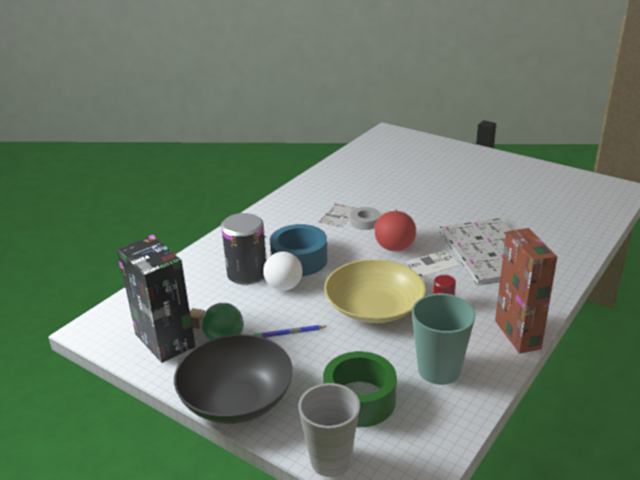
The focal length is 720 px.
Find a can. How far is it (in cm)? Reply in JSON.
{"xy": [244, 248], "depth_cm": 123.2}
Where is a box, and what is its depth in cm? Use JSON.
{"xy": [157, 297], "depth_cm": 105.1}
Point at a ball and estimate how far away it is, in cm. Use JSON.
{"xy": [283, 271], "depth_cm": 121.9}
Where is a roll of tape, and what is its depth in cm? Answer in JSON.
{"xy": [366, 373], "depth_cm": 104.9}
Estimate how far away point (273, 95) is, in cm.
391.8
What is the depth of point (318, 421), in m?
0.93
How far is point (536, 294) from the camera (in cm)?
104.6
